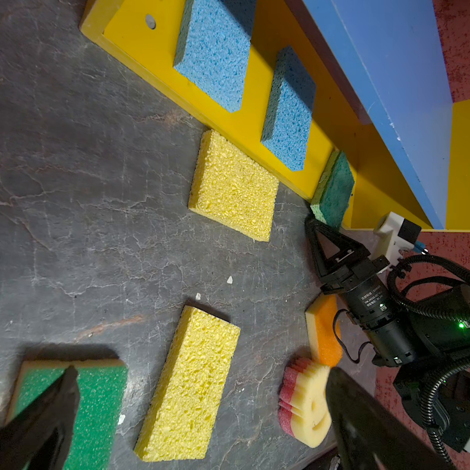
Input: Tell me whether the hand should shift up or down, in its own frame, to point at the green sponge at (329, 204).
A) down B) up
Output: A
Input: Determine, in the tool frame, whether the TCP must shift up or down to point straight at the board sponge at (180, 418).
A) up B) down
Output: B
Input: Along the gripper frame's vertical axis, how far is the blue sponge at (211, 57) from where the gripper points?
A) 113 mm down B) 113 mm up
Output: B
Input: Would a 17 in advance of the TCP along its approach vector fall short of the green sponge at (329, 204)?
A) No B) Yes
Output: A
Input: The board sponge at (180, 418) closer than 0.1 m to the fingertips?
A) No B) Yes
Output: A
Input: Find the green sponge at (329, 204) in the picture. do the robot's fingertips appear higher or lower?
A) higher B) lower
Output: B
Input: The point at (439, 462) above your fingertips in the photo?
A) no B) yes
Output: A
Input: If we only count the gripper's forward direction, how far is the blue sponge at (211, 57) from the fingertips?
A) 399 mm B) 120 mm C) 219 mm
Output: C
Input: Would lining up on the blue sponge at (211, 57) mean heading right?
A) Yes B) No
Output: A
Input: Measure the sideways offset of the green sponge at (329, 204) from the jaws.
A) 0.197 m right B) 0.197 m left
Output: A
